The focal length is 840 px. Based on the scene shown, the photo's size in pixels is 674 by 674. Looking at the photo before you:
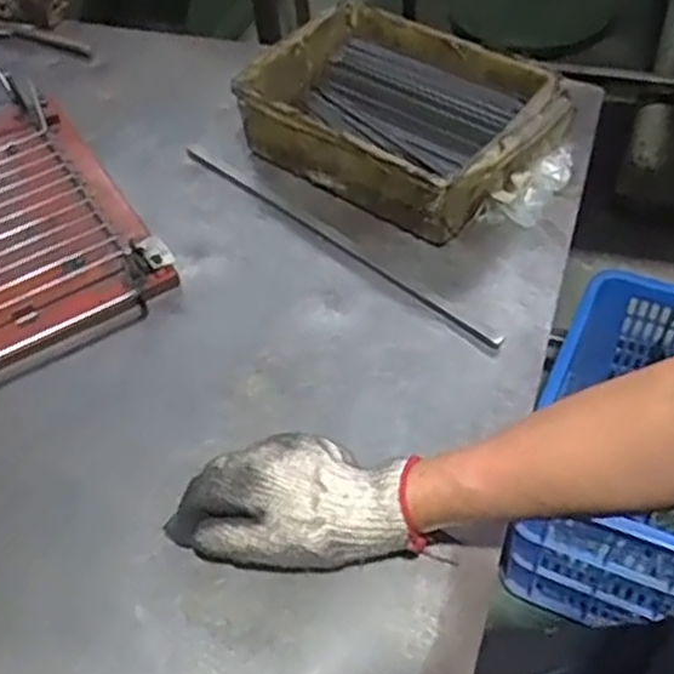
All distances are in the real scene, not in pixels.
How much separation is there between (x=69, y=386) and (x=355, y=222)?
0.910 feet

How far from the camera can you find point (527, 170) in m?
0.714

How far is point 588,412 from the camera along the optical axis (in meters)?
0.439

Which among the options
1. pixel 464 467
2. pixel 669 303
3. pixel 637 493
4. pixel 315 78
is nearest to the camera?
pixel 637 493

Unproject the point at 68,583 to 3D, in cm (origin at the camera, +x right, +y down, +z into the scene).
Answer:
(-17.1, 15.8, 53.6)

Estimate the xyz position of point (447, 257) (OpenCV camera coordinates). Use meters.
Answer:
(0.091, -0.065, 0.683)

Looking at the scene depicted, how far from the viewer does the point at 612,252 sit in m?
1.657

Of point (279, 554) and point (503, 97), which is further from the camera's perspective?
point (503, 97)

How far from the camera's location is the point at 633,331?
1260mm

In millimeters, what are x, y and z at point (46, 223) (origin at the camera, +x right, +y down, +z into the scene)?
(-259, -101, 744)

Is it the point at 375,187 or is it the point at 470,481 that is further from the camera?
the point at 375,187

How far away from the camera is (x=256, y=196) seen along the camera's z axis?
29.77 inches

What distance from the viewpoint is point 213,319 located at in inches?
26.15

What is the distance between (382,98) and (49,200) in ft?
1.057

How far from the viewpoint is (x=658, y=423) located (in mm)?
415

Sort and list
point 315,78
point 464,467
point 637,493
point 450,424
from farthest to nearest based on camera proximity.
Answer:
point 315,78, point 450,424, point 464,467, point 637,493

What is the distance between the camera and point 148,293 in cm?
68.5

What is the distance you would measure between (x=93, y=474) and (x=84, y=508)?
0.086ft

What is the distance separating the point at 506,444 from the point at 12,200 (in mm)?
524

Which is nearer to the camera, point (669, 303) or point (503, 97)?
point (503, 97)

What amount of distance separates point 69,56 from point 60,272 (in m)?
0.364

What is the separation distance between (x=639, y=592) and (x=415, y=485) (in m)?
0.707

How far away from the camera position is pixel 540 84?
2.379 feet
